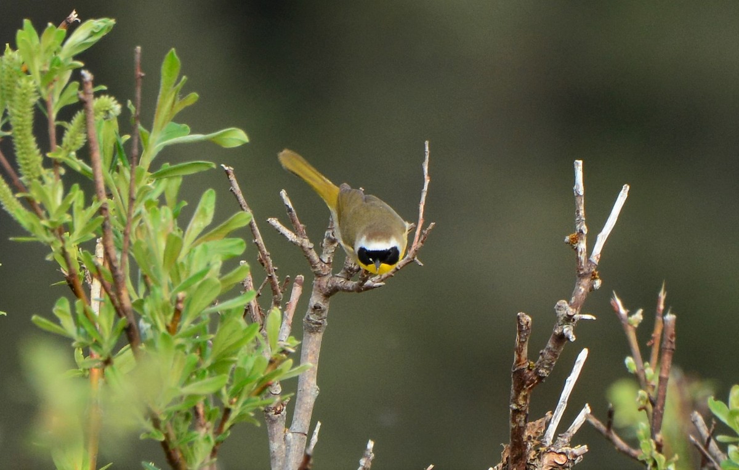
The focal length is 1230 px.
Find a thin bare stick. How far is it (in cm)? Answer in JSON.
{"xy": [106, 218], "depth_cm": 77.7}
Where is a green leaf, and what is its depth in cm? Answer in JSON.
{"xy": [214, 137], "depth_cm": 83.1}
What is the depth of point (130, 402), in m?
0.77
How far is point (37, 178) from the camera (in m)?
0.79
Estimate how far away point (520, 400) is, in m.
0.93
